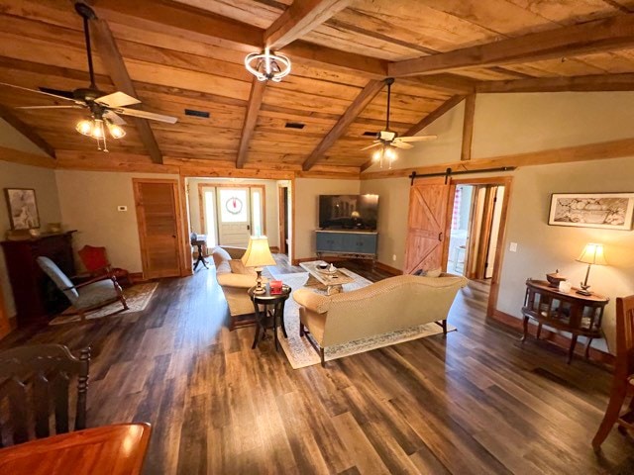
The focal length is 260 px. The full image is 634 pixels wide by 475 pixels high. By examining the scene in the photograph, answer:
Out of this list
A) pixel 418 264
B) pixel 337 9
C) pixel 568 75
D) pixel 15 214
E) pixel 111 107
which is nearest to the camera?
pixel 337 9

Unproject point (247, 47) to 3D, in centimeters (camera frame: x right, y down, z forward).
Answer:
(-68, -185, 250)

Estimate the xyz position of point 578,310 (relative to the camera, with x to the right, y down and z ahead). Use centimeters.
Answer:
(283, 79, 279)

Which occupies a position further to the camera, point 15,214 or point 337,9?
point 15,214

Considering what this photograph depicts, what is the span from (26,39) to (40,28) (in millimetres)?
276

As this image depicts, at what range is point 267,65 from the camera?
6.13ft

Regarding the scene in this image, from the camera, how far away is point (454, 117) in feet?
14.9

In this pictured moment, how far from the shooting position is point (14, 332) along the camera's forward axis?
11.3ft

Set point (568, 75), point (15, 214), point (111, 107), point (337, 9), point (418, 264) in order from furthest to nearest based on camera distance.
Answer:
point (418, 264) → point (15, 214) → point (568, 75) → point (111, 107) → point (337, 9)

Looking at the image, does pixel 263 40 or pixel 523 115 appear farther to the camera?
pixel 523 115

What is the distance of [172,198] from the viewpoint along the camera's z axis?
5535 millimetres

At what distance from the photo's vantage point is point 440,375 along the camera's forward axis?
2688 mm

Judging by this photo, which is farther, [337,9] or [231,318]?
[231,318]

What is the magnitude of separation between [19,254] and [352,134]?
5535 millimetres

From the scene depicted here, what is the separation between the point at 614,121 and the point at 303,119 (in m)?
3.90

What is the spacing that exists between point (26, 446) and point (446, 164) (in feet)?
18.2

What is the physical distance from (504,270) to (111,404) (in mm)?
4968

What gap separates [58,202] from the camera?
4812 millimetres

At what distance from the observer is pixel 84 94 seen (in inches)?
87.3

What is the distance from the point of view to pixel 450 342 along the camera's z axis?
329 cm

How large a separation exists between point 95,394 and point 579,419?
4.27 m

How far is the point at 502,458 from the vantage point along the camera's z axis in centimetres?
184

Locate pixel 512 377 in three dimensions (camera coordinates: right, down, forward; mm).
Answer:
(2034, 1458, 2672)
